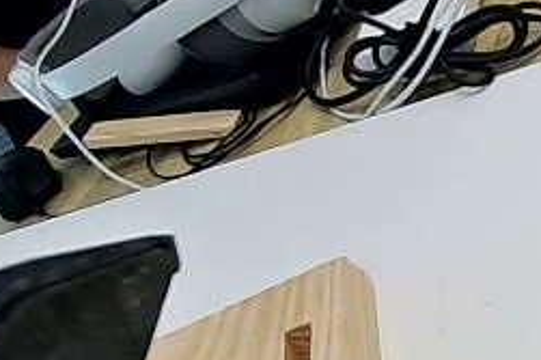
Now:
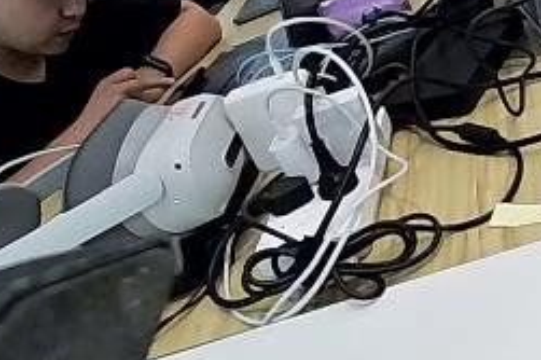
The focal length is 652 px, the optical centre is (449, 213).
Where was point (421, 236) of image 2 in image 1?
[532, 26]
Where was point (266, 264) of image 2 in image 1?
[367, 54]
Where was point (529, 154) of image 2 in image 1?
out of view
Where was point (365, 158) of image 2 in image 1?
out of view
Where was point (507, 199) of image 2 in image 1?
out of view
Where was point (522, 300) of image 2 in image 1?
out of view
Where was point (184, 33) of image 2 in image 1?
out of view
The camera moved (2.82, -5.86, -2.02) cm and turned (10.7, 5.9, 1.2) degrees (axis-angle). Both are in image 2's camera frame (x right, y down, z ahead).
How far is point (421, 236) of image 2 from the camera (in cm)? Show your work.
In image 1: (532, 26)
Lens distortion: small
Corrected for the turn = (532, 26) rotated by (-10.7, -5.9, -1.2) degrees = (460, 153)
Shift in y = 153 - 236 = -83 px
Pixels from centre = 153 - 213 = -60 px
Depth = (focal length * move down - pixels from centre * move ahead) / shift = (652 * (-5.86) - (-60) * (-2.02)) / (-83) = (-3820.72 - 121.2) / (-83) = -3941.92 / (-83) = 47.5 cm
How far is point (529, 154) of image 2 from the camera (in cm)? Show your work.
In image 1: out of view, so can't triangulate
Estimated depth: about 52.1 cm
